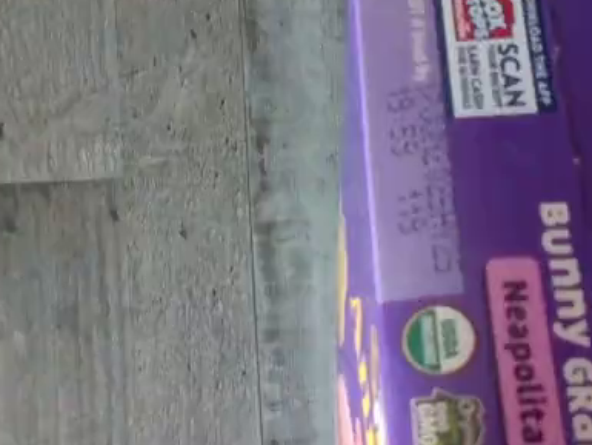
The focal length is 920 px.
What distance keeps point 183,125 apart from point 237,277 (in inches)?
2.88

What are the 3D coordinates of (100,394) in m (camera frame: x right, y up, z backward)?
(-0.088, -0.078, -0.420)

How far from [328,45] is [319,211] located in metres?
0.08

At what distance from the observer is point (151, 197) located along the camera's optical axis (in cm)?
42.1

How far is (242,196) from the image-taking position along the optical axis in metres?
0.42

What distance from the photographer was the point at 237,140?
0.42 metres

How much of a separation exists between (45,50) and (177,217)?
0.10 m

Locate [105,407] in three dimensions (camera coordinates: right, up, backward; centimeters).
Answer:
(-8.6, -8.4, -42.0)

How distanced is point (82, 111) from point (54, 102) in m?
0.01

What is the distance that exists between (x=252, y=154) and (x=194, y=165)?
27 millimetres

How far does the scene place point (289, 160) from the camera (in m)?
0.42

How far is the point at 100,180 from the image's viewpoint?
0.42 metres

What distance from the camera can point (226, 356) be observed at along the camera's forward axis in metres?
0.42

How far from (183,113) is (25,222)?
8.6 cm

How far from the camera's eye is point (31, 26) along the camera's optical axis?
0.42 m

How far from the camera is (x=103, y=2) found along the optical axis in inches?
16.54

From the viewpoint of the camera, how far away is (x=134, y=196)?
42.1cm

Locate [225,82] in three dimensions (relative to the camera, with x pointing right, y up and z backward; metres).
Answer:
(-0.032, 0.063, -0.422)
